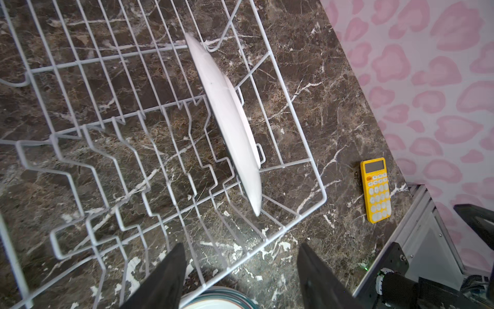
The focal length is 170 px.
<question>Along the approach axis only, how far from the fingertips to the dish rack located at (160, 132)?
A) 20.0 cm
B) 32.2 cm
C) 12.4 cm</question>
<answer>A</answer>
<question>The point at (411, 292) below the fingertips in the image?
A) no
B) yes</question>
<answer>B</answer>
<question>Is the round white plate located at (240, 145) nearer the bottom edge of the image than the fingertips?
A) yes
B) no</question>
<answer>B</answer>
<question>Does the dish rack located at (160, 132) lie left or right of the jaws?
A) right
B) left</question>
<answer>B</answer>
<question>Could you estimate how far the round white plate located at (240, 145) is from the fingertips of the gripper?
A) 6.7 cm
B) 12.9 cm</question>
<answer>A</answer>
